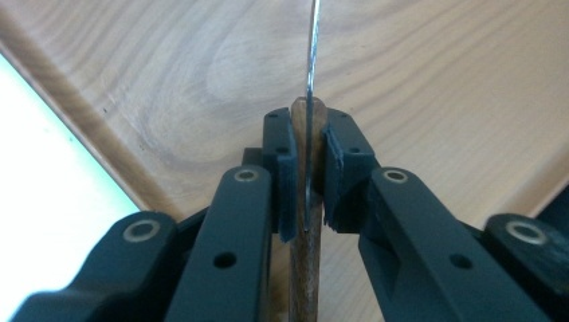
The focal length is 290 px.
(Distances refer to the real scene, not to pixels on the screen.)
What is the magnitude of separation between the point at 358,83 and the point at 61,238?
143 mm

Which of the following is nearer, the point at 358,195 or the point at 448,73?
the point at 358,195

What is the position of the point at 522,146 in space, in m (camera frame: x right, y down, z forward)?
(0.129, -0.008, 0.157)

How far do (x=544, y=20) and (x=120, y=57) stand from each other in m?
0.21

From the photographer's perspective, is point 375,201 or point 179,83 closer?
point 375,201

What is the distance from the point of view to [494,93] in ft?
0.50

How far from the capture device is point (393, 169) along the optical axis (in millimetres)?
83

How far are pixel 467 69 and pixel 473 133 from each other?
33 millimetres

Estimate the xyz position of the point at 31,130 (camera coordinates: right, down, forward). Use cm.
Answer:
(-10.0, -1.2, 11.4)

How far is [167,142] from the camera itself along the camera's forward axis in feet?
0.39

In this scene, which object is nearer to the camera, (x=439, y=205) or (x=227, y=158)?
(x=439, y=205)

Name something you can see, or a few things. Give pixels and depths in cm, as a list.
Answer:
- tray [436,81]: 14.5 cm

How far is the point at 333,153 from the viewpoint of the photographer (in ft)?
0.28

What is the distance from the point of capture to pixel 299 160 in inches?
3.82

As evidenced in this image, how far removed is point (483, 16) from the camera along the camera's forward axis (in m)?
0.15

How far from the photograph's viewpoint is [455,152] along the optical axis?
5.85 inches

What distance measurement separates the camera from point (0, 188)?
0.366 ft

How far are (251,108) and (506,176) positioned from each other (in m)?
0.14
